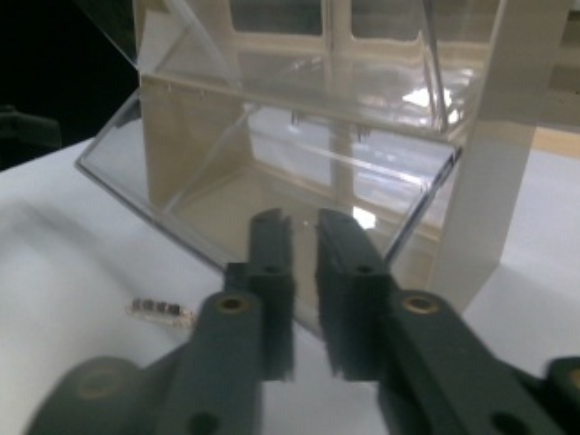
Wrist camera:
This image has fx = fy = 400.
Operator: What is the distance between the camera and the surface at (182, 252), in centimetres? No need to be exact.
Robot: roughly 32 cm
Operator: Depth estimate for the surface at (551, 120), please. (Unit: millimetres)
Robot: roughly 1392 mm
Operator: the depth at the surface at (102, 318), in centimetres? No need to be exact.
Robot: roughly 27 cm
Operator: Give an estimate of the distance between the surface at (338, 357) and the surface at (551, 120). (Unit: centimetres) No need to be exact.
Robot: roughly 162 cm
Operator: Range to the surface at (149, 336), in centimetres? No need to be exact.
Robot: roughly 25 cm
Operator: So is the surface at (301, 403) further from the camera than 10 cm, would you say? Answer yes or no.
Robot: yes
